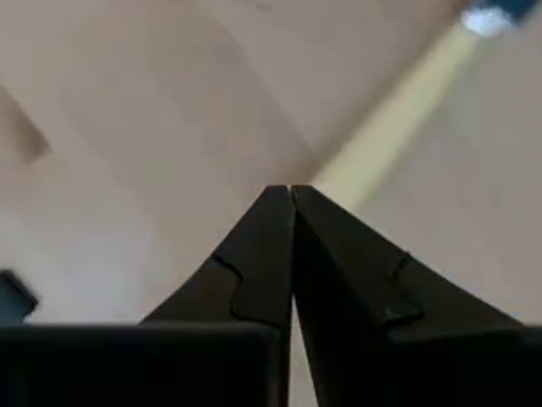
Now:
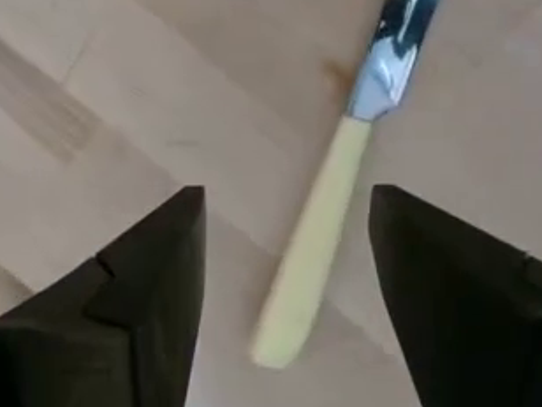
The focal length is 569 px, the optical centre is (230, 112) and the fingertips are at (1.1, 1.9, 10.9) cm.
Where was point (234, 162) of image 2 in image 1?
[309, 43]
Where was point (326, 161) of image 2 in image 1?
[415, 68]
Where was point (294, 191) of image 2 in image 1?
[366, 92]
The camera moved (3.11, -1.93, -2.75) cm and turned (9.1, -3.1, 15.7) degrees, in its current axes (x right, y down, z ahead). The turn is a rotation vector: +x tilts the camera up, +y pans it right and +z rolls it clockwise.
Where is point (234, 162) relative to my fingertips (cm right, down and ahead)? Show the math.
Match in image 1: (309, 43)
Lens distortion: small
Without the rotation = (309, 43) rotated by (-9.1, 3.1, -15.7) degrees = (330, 109)
Parallax in x = 330 - 234 = 96 px
Pixels from centre = 330 - 230 = 100 px
Depth = (focal length * move right - pixels from centre * move ahead) / parallax = (569 * 3.11 - 100 * (-2.75)) / 96 = (1769.59 - (-275)) / 96 = 2044.59 / 96 = 21.3 cm
Right of the camera = (x - centre x) * depth / focal length = (234 - 230) * 21.3 / 569 = 0.1 cm
Down from the camera = (y - centre y) * depth / focal length = (162 - 112) * 21.3 / 569 = 1.9 cm
From the fingertips = (right, down, depth) - fingertips = (0.1, 1.9, 21.3) - (1.1, 1.9, 10.9) = (-1.0, 0.0, 10.4) cm
Between the fingers? no
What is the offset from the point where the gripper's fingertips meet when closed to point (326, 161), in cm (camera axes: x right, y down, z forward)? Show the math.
Match in image 1: (415, 68)
Lens distortion: small
Without the rotation = (415, 68) rotated by (-9.1, 3.1, -15.7) degrees = (441, 104)
Parallax in x = 441 - 326 = 115 px
Pixels from centre = 441 - 230 = 211 px
Depth = (focal length * move right - pixels from centre * move ahead) / parallax = (569 * 3.11 - 211 * (-2.75)) / 115 = (1769.59 - (-580.25)) / 115 = 2349.84 / 115 = 20.4 cm
Right of the camera = (x - centre x) * depth / focal length = (326 - 230) * 20.4 / 569 = 3.4 cm
Down from the camera = (y - centre y) * depth / focal length = (161 - 112) * 20.4 / 569 = 1.8 cm
From the fingertips = (right, down, depth) - fingertips = (3.4, 1.8, 20.4) - (1.1, 1.9, 10.9) = (2.3, -0.1, 9.5) cm
Between the fingers? no
